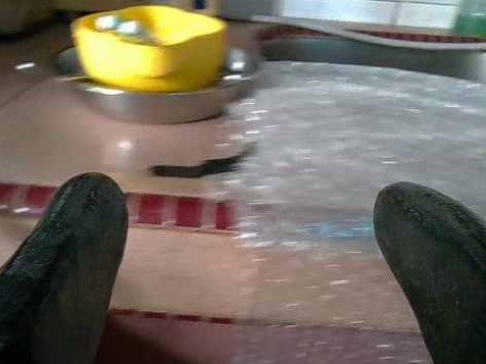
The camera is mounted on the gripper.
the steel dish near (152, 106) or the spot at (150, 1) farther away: the spot at (150, 1)
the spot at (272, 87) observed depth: 29.0 centimetres
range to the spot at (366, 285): 20.3 centimetres
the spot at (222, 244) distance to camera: 20.3 centimetres
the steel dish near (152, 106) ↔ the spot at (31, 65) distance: 18.9 centimetres
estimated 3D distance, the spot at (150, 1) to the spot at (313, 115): 35.5 centimetres
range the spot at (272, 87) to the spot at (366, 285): 15.2 centimetres
